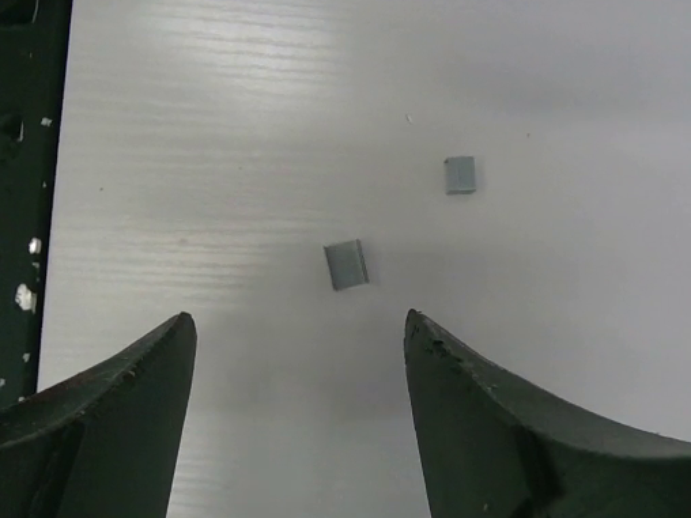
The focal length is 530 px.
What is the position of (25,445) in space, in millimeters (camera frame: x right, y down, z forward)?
(-39, 23, 62)

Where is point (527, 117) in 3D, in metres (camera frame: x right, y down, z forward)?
(0.068, -0.053, 0.204)

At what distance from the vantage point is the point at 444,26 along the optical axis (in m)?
0.201

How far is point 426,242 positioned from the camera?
19.7cm

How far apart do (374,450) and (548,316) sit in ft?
0.265

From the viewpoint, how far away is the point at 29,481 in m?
0.058

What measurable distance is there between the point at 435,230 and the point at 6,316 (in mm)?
155

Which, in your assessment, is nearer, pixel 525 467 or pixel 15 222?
pixel 525 467

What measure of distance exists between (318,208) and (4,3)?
0.131 meters

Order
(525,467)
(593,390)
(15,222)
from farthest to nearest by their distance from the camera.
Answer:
1. (593,390)
2. (15,222)
3. (525,467)

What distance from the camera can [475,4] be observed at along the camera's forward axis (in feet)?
0.667

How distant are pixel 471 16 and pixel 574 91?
0.048 m

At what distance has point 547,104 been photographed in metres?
0.205

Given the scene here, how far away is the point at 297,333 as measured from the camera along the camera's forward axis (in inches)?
7.49

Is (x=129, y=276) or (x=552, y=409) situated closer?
(x=552, y=409)

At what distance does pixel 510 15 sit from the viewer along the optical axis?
20.5 centimetres

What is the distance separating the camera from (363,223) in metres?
0.195

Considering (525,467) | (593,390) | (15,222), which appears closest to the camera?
(525,467)

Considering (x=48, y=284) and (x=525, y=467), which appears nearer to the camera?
(x=525, y=467)

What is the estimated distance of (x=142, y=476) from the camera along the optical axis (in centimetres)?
9.9

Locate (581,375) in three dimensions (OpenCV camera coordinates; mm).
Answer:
(87, 43, 202)

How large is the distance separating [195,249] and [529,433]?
140mm

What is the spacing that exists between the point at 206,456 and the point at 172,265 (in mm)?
68
